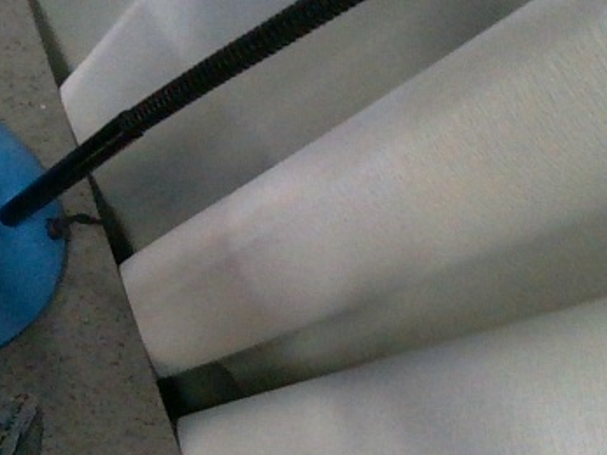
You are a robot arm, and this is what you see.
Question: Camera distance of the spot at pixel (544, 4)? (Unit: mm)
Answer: 215

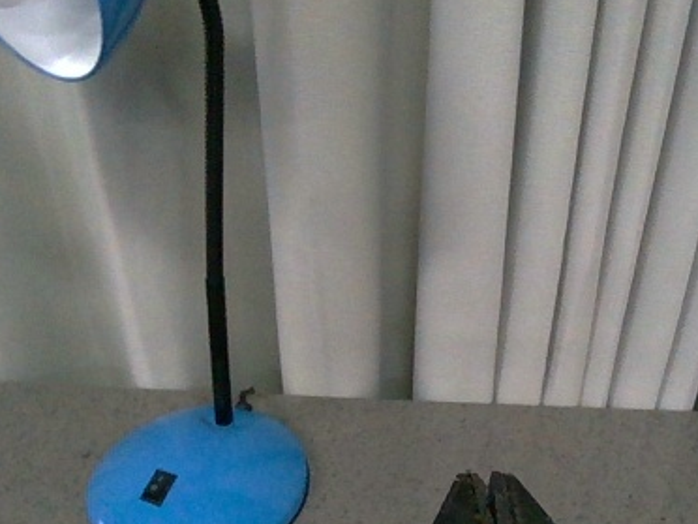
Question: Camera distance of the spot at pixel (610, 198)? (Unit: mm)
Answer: 463

